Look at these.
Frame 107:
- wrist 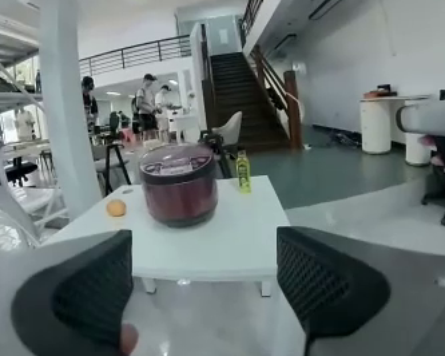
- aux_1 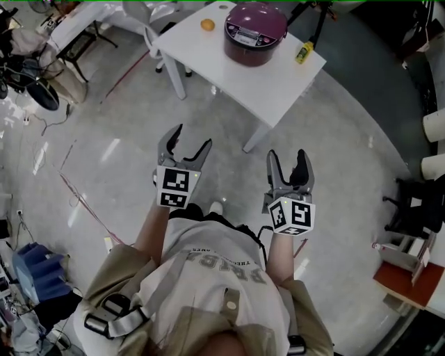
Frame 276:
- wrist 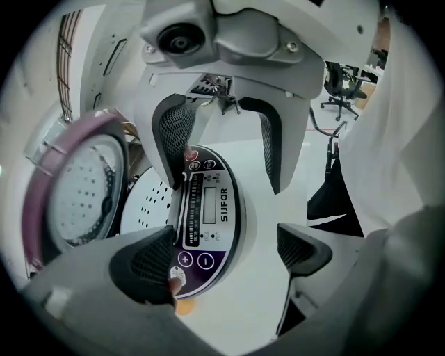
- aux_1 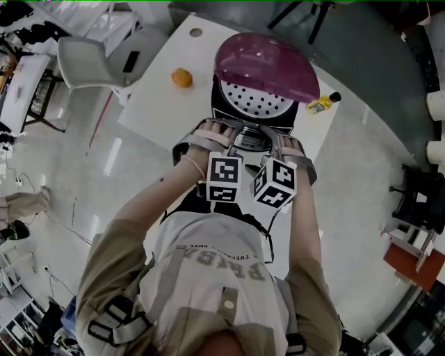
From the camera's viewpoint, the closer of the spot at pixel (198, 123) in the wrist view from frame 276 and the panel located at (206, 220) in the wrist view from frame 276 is the panel located at (206, 220) in the wrist view from frame 276.
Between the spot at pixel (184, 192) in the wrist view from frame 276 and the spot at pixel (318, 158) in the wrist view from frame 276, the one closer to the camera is the spot at pixel (184, 192) in the wrist view from frame 276.
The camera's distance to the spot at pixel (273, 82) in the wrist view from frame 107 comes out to 3.82 meters.
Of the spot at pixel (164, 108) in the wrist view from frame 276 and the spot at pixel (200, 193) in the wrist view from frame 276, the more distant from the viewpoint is the spot at pixel (200, 193) in the wrist view from frame 276.
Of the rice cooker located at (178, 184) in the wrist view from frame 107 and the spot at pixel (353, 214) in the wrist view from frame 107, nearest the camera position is the rice cooker located at (178, 184) in the wrist view from frame 107.
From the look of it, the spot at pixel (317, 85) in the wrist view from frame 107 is 4.20 meters from the camera.
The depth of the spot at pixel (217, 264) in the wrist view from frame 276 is 0.08 meters.
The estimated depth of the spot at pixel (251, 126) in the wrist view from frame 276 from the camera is 1.57 meters.
